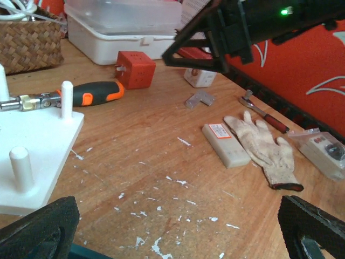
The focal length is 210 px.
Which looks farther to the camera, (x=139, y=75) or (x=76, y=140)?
(x=139, y=75)

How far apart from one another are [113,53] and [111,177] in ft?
1.036

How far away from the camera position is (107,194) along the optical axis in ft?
0.835

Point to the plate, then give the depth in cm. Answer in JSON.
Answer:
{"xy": [35, 145], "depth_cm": 25.4}

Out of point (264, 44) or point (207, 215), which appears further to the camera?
point (264, 44)

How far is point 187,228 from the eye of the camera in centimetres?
25.6

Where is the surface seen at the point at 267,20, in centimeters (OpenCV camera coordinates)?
(9.2, -11.2, 20.8)

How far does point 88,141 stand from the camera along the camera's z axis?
30.6cm

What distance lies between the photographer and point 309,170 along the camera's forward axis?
437 mm

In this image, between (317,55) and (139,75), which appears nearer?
(139,75)

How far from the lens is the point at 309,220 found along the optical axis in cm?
7.3

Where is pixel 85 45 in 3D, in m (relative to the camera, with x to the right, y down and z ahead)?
(-0.205, -0.195, 0.470)

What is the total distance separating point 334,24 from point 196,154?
24.6cm

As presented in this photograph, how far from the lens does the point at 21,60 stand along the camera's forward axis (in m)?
0.343

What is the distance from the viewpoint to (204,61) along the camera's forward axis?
0.792 ft

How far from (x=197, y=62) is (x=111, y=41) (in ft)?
0.933

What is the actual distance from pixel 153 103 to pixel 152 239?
27.2cm

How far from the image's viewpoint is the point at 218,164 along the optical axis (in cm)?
36.0
